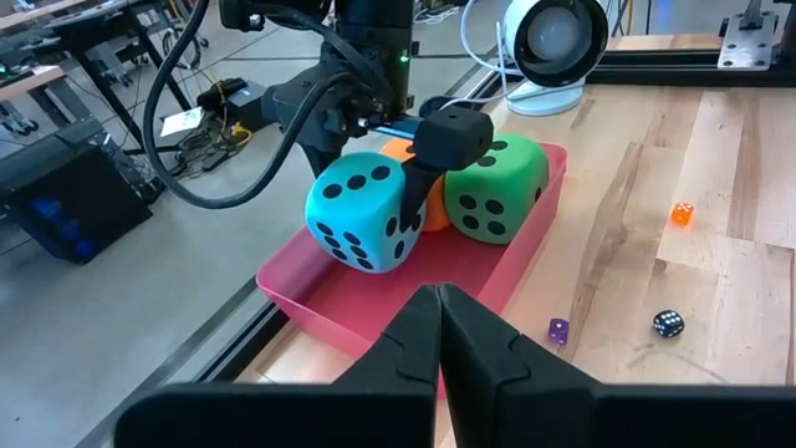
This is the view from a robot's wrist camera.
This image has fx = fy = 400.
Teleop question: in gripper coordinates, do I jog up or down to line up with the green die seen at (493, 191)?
down
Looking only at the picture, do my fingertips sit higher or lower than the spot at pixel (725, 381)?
higher
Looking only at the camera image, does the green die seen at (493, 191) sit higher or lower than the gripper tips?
higher
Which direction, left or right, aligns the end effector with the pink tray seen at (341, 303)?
left
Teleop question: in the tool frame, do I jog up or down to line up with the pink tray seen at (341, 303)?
down
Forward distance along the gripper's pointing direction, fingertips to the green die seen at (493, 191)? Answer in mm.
roughly 243 millimeters
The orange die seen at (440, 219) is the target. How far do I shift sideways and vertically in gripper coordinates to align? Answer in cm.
right by 2.8 centimeters / down by 7.4 centimeters
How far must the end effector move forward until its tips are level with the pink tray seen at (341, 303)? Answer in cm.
roughly 24.0 centimeters
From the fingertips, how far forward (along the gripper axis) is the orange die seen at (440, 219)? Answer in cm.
roughly 28.5 centimeters
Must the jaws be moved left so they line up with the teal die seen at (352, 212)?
yes
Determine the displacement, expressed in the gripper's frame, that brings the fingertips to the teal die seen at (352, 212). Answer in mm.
left by 49 millimeters / down by 40 millimeters / forward by 201 millimeters
